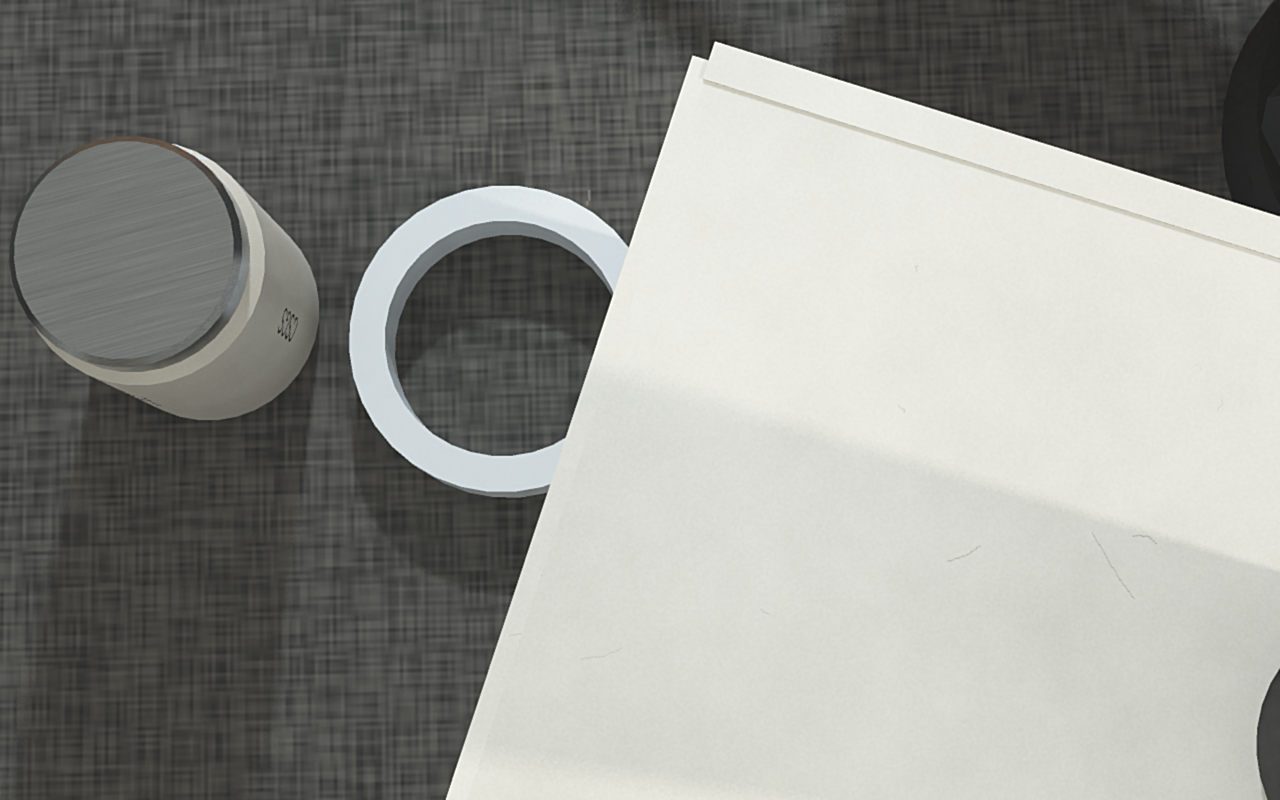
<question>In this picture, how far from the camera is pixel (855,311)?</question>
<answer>Estimated at 0.452 m.</answer>
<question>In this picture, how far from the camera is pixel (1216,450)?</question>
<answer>Estimated at 0.446 m.</answer>
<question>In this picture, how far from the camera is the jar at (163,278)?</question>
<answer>Estimated at 0.622 m.</answer>
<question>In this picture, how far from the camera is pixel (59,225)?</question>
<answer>Estimated at 0.625 m.</answer>
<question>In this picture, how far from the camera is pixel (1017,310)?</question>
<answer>Estimated at 0.451 m.</answer>
